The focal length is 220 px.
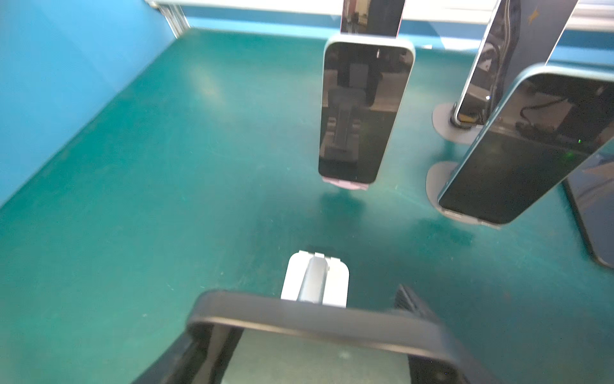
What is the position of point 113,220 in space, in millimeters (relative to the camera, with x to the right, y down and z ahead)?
(-266, 55, 292)

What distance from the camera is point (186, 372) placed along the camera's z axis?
0.062 m

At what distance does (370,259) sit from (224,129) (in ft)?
0.966

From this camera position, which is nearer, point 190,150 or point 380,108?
point 380,108

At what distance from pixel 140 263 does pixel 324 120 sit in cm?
27.0

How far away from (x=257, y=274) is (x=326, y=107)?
0.612ft

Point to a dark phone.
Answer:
[315, 321]

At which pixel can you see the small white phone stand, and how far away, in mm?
[315, 282], 197 mm

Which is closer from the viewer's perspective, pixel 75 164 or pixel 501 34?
pixel 501 34

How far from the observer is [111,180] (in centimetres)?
32.6

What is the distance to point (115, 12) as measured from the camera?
16.91 inches

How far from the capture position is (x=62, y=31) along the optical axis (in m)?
0.361

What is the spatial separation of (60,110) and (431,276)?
61.4 centimetres

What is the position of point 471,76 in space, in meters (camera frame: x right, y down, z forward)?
(0.199, -0.115, 0.262)

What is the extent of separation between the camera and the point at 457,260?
239 millimetres

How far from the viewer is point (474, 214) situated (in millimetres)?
234

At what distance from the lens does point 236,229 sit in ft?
0.900

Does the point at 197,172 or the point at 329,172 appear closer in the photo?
the point at 329,172

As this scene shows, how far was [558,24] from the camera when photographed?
0.739ft
